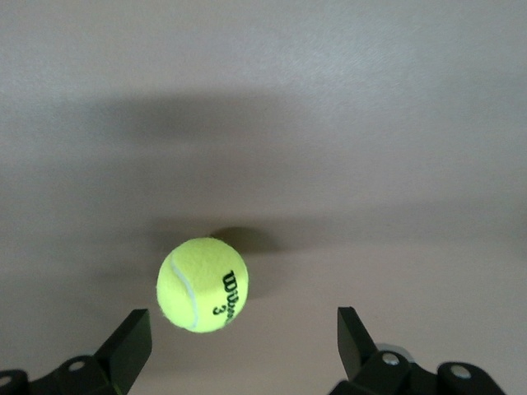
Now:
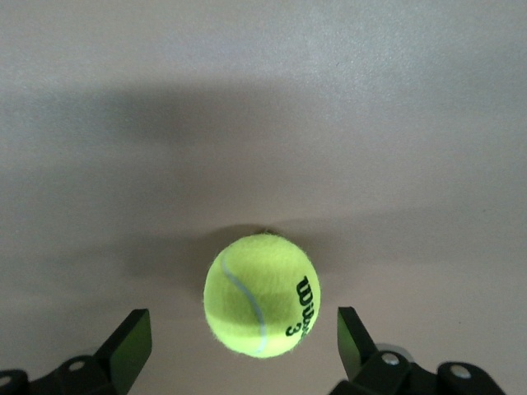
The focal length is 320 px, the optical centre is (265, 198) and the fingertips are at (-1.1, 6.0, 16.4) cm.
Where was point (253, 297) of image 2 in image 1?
[188, 284]
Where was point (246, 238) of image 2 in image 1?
[194, 239]
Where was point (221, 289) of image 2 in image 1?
[166, 278]
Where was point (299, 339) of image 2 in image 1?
[226, 318]
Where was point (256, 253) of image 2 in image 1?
[195, 251]
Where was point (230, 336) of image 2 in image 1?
[173, 314]
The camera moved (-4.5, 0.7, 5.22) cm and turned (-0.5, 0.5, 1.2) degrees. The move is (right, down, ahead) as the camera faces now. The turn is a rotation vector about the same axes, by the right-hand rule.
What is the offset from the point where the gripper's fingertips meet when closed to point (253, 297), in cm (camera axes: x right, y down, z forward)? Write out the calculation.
In image 1: (188, 284)
Lens distortion: small
Corrected for the turn = (188, 284) rotated by (0.5, -0.5, -1.2) degrees = (187, 283)
Disparity in x = 187 − 253 = -66 px
Pixels from centre = 187 − 265 = -78 px
Depth = (focal length × move right − pixels from centre × move ahead) / disparity = (320 × (-4.5) − (-78) × 5.22) / (-66) = (-1440 − (-407.16)) / (-66) = -1032.84 / (-66) = 15.6 cm
Right of the camera = (x − centre x) × depth / focal length = (253 − 265) × 15.6 / 320 = -0.6 cm
Down from the camera = (y − centre y) × depth / focal length = (297 − 198) × 15.6 / 320 = 4.8 cm
From the fingertips = (right, down, depth) − fingertips = (-0.6, 4.8, 15.6) − (-1.1, 6.0, 16.4) = (0.5, -1.2, -0.8) cm
Between the fingers? maybe
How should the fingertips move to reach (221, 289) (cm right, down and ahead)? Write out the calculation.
In image 1: (166, 278)
Lens distortion: small
Corrected for the turn = (166, 278) rotated by (0.5, -0.5, -1.2) degrees = (165, 277)
Disparity in x = 165 − 221 = -56 px
Pixels from centre = 165 − 265 = -100 px
Depth = (focal length × move right − pixels from centre × move ahead) / disparity = (320 × (-4.5) − (-100) × 5.22) / (-56) = (-1440 − (-522)) / (-56) = -918 / (-56) = 16.4 cm
Right of the camera = (x − centre x) × depth / focal length = (221 − 265) × 16.4 / 320 = -2.3 cm
Down from the camera = (y − centre y) × depth / focal length = (289 − 198) × 16.4 / 320 = 4.7 cm
From the fingertips = (right, down, depth) − fingertips = (-2.3, 4.7, 16.4) − (-1.1, 6.0, 16.4) = (-1.2, -1.3, 0.0) cm
Between the fingers? maybe
